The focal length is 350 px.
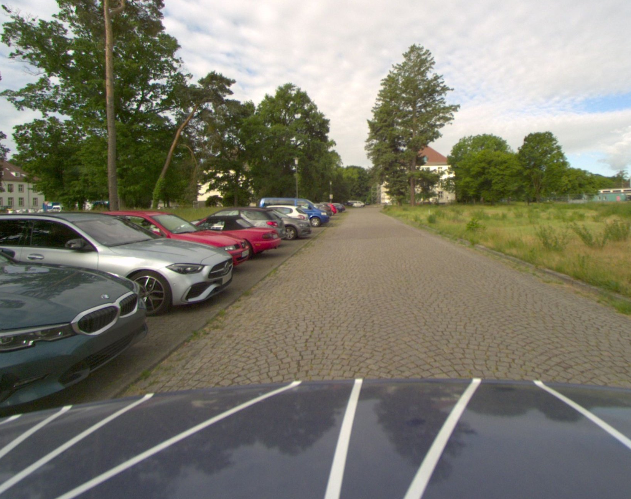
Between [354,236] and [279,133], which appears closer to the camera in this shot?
[354,236]

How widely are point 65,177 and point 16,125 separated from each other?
10448 millimetres

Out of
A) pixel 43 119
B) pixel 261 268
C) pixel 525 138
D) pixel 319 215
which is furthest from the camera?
pixel 43 119

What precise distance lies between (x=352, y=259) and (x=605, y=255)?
282 inches

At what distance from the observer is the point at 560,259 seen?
8.20m

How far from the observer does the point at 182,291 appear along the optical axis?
5317 mm

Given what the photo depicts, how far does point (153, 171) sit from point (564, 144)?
191ft

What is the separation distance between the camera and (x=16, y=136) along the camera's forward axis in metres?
63.4

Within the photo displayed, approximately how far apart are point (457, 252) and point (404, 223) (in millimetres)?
15340

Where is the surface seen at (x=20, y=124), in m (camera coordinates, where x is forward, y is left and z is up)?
(62.59, 48.19, 21.01)

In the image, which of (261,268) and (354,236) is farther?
(354,236)

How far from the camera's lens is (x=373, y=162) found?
64362mm

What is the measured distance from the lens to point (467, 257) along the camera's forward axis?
10.0 m

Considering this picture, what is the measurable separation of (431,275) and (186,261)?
496 cm

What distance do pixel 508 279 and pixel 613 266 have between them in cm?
321

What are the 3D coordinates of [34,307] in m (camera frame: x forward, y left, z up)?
(3.40, 2.34, -0.46)

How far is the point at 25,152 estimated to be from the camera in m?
63.8

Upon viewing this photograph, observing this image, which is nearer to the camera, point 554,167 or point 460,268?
point 460,268

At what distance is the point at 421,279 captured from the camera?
7.33m

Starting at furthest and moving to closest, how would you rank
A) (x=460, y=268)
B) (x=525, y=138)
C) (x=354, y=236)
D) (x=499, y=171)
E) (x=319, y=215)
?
(x=499, y=171) → (x=525, y=138) → (x=319, y=215) → (x=354, y=236) → (x=460, y=268)

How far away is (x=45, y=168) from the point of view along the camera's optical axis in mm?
62946

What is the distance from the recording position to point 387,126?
59.3m

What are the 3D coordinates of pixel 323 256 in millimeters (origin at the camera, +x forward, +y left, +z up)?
(11203, -336, -188)
